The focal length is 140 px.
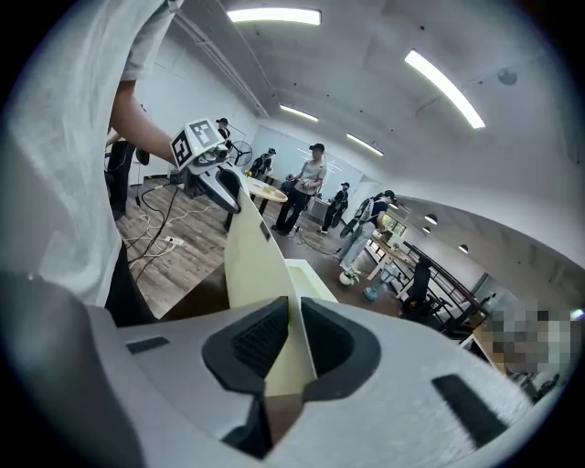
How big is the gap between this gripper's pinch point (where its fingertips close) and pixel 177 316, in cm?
29.5

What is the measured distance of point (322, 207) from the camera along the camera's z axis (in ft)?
15.294

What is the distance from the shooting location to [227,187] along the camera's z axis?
0.962 ft

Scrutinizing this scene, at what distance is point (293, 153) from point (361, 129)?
2556mm

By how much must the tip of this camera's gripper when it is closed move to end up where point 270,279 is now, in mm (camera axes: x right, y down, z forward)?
(-18, 1, 36)

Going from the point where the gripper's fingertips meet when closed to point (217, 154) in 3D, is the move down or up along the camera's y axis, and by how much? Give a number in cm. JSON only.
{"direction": "up", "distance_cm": 20.5}

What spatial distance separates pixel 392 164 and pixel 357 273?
221.34 inches

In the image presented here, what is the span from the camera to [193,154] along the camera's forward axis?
0.608ft

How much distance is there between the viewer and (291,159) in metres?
4.846

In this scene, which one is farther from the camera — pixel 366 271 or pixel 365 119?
pixel 365 119

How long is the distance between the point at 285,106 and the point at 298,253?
4796 mm

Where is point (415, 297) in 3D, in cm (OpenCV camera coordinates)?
(169.2, 94.5, 142.9)

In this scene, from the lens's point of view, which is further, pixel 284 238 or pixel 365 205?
pixel 365 205

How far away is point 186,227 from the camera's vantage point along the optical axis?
1.561 m

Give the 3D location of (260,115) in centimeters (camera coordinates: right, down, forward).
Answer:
(-129.8, -453.5, 448.6)

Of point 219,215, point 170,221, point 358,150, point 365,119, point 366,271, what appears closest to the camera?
point 170,221

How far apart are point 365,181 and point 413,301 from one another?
4.492 metres

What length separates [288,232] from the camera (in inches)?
110.12

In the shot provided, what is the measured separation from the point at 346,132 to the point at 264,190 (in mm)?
4515

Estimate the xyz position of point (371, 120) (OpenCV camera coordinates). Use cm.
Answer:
(235.3, -331.0, 318.4)

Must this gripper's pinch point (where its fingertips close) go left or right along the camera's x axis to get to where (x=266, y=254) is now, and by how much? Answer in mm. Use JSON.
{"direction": "left", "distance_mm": 24}

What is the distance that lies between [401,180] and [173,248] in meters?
5.856

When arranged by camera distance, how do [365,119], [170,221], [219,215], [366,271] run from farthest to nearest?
[365,119] > [366,271] > [219,215] > [170,221]

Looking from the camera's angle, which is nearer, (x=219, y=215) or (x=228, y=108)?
(x=219, y=215)

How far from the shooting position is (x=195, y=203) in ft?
7.176

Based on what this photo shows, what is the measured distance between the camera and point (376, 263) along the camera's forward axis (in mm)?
3668

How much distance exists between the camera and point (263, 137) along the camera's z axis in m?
4.760
